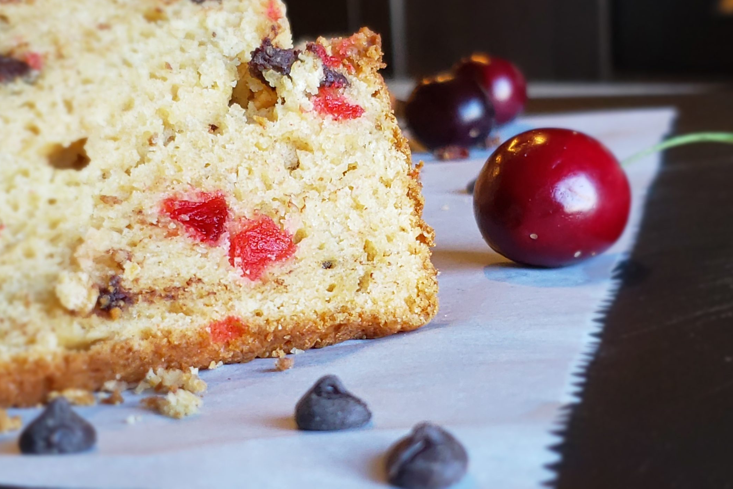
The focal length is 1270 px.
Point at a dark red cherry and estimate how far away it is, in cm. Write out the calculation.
Pixel: (551, 198)
Edge pixels: (474, 204), (629, 193)
Size in the image = sqrt((629 - 474)^2 + (204 - 193)^2) = 155 px
Real size: about 2.7 cm
Depth = focal length * real size / size in the image = 1270 * 2.7 / 155 = 22.1 cm
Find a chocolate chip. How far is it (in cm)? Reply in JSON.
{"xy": [330, 408], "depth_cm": 16.0}
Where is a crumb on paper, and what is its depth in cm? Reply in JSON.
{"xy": [172, 381], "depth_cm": 17.5}
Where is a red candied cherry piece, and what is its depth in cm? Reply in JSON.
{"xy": [260, 246], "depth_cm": 18.5}
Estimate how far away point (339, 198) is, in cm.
19.0
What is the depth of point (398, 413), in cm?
16.5
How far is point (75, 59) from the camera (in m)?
0.17
